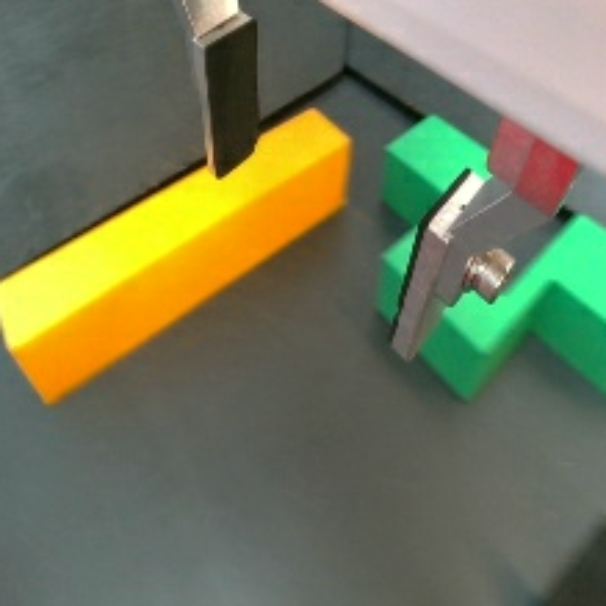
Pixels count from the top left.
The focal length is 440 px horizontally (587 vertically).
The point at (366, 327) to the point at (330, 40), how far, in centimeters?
about 21.3 cm
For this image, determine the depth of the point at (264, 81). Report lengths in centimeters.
about 33.2 cm
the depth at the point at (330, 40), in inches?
about 14.2 in
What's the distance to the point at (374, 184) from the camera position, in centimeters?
about 30.2 cm
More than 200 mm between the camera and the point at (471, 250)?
no
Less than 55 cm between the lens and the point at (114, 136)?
yes
